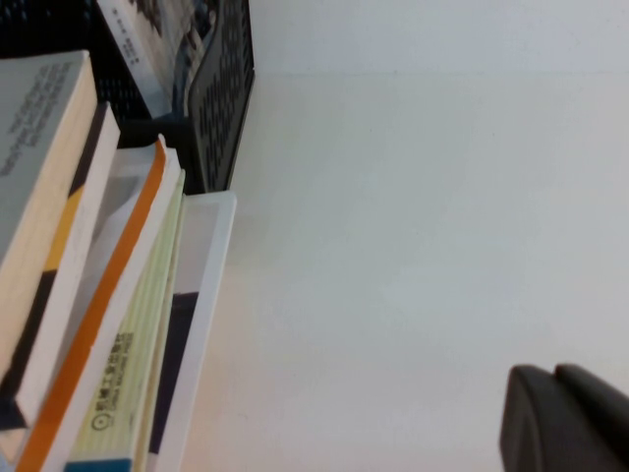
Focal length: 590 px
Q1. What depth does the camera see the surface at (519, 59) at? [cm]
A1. 55.0 cm.

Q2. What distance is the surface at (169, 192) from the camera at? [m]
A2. 0.298 m.

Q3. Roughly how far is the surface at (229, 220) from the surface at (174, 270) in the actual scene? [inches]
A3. 2.0 in.

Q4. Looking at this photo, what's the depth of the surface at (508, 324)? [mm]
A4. 328 mm.

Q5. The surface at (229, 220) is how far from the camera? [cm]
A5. 32.3 cm.

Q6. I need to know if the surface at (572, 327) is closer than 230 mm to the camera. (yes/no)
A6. No.

